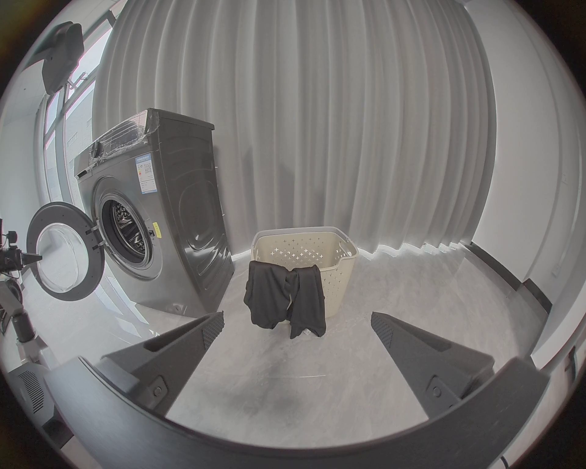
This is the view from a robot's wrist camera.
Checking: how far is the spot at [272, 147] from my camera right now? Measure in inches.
33.2in
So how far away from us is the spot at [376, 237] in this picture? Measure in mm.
1045mm
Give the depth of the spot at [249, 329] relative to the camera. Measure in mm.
618mm
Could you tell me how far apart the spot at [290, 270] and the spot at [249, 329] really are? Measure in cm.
34.8cm
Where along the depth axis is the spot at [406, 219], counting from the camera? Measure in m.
1.009m
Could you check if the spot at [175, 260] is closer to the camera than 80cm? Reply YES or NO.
YES
